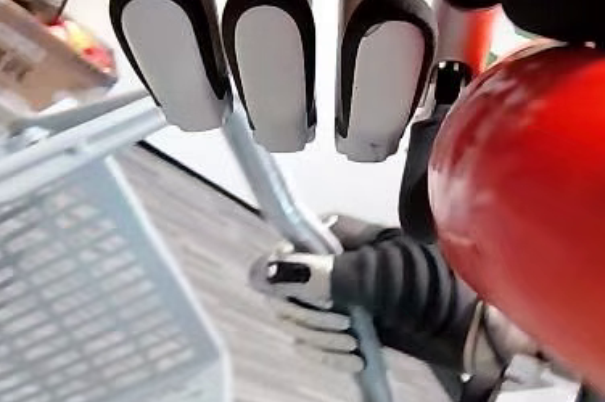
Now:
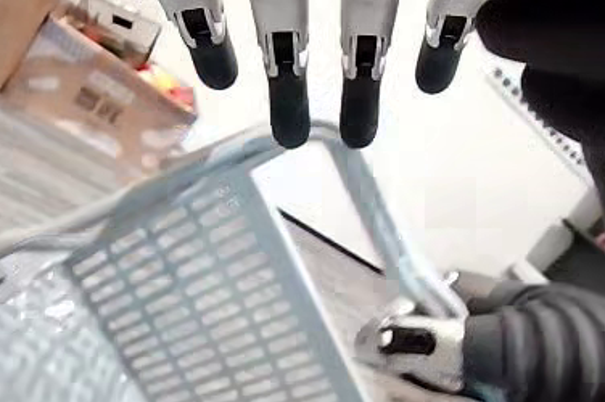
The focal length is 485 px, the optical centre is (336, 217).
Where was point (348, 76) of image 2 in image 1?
moved
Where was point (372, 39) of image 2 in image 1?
moved
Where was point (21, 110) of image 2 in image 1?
out of view
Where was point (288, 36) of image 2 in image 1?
moved
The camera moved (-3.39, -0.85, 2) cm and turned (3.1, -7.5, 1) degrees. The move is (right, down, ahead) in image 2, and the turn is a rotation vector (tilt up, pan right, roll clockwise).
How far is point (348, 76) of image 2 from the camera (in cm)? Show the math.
Same point in image 1: it moved, so can't triangulate
Estimated depth ≈ 16.4 cm
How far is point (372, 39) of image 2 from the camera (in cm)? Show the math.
Same point in image 1: it moved, so can't triangulate
Estimated depth ≈ 14.7 cm
